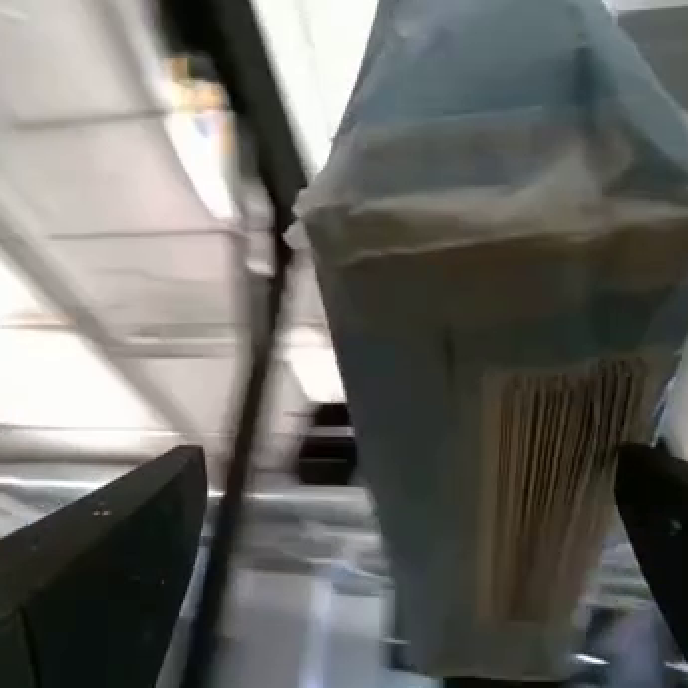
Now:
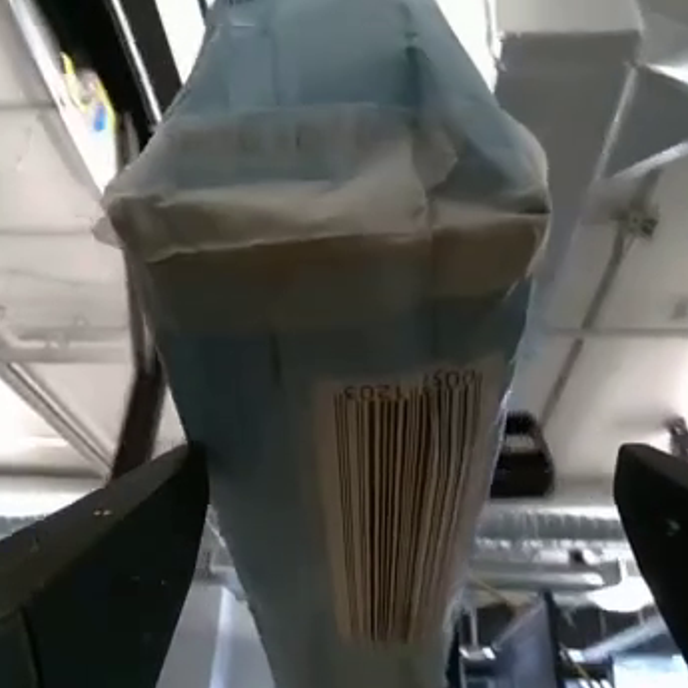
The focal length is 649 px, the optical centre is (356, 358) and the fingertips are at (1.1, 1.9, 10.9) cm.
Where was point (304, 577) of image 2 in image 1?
[451, 558]
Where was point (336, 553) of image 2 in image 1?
[485, 535]
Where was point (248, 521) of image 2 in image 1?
[404, 506]
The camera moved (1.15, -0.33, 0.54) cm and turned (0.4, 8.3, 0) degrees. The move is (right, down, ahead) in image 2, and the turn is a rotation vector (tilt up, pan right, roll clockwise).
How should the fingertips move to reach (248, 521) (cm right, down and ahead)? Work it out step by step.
Match in image 1: (404, 506)
Lens distortion: small
Corrected for the turn = (404, 506) rotated by (-0.4, -8.3, 0) degrees = (310, 511)
Disparity in x = 310 - 248 = 62 px
Pixels from centre = 310 - 356 = -46 px
Depth = (focal length × move right - pixels from centre × move ahead) / disparity = (649 × 1.15 - (-46) × 0.54) / 62 = (746.35 - (-24.84)) / 62 = 771.19 / 62 = 12.4 cm
Right of the camera = (x - centre x) × depth / focal length = (248 - 356) × 12.4 / 649 = -2.1 cm
Down from the camera = (y - centre y) × depth / focal length = (521 - 358) × 12.4 / 649 = 3.1 cm
From the fingertips = (right, down, depth) - fingertips = (-2.1, 3.1, 12.4) - (1.1, 1.9, 10.9) = (-3.2, 1.2, 1.5) cm
Between the fingers? maybe
